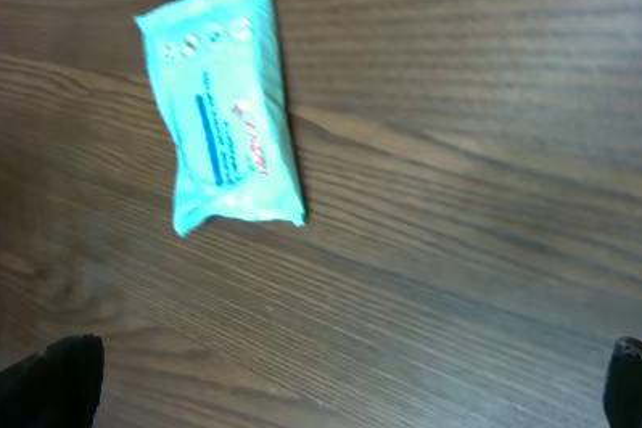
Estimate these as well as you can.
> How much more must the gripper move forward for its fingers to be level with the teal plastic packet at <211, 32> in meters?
0.209 meters or so.
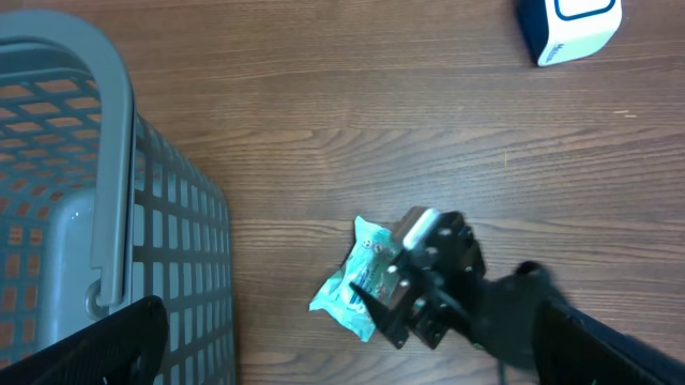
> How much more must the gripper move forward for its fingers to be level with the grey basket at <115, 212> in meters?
0.078 meters or so.
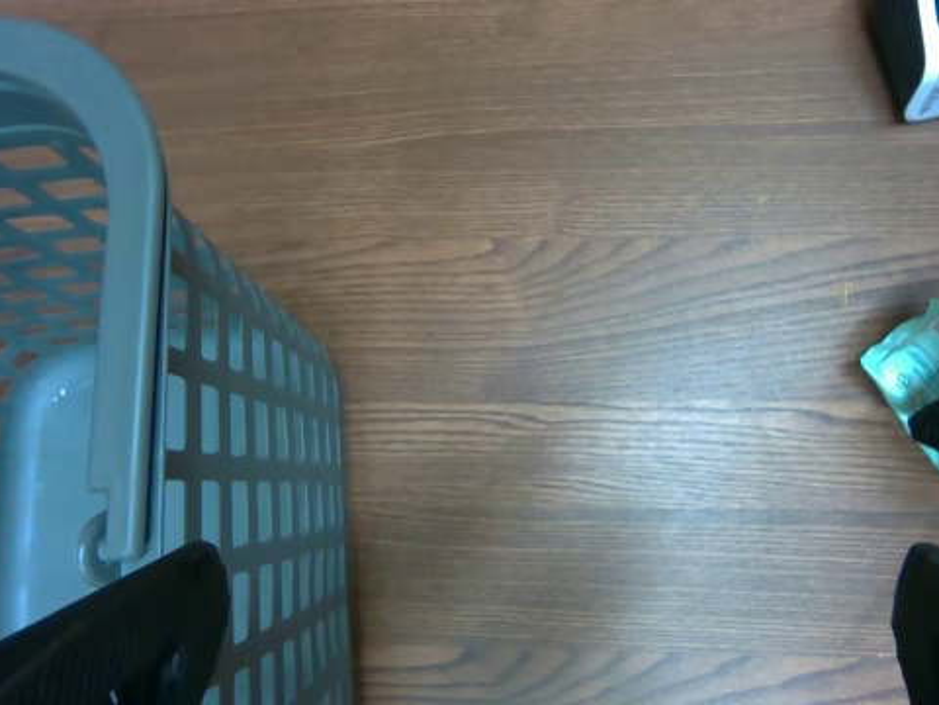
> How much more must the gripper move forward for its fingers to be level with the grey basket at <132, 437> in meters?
0.070 meters or so.
